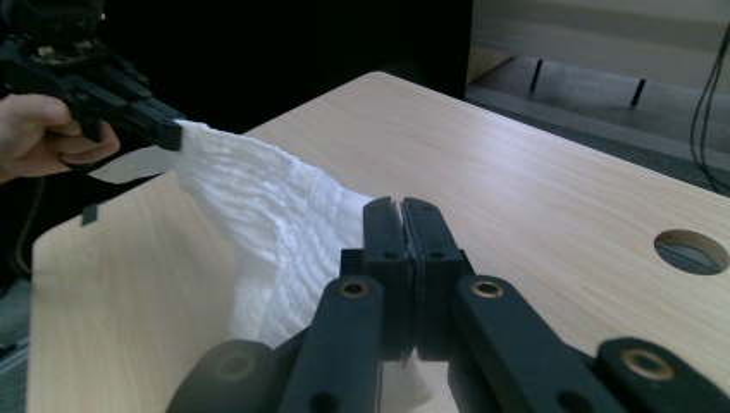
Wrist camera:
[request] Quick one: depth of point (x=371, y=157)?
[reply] 49.8 centimeters
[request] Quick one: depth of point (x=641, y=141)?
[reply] 137.7 centimeters
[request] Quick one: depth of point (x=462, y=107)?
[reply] 55.0 centimeters
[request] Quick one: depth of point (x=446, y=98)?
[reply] 57.8 centimeters
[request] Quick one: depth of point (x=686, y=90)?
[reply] 154.7 centimeters
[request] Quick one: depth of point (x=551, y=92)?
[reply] 176.1 centimeters
